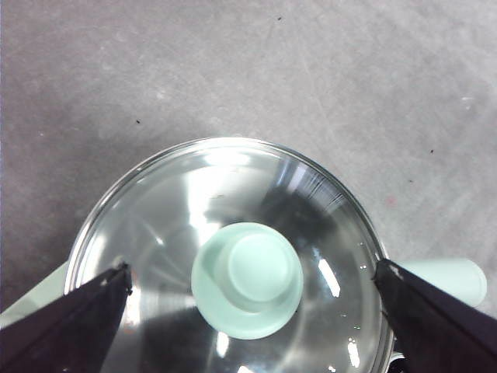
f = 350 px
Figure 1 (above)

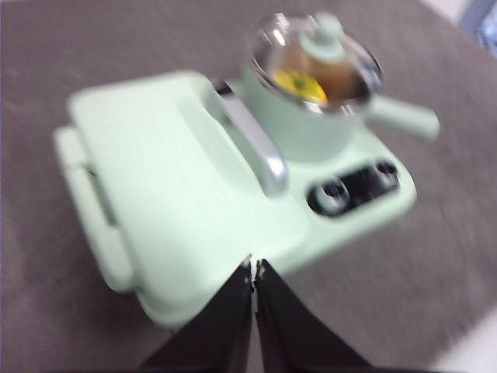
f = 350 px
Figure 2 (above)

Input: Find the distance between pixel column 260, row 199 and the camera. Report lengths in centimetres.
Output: 34.3
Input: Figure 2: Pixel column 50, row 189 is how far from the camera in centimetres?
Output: 40.5
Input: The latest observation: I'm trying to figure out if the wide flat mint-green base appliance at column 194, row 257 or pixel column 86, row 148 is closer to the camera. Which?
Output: wide flat mint-green base appliance at column 194, row 257
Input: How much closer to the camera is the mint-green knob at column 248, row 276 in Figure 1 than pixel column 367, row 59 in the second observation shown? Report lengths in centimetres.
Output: 27.4
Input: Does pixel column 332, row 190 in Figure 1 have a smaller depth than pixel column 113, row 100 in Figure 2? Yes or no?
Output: yes
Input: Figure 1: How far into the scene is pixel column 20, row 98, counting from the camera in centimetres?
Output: 33.9
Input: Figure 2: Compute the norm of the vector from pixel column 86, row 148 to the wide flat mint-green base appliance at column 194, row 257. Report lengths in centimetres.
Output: 16.0
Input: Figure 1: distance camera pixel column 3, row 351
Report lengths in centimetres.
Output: 7.3
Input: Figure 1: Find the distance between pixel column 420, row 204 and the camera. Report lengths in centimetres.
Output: 37.9
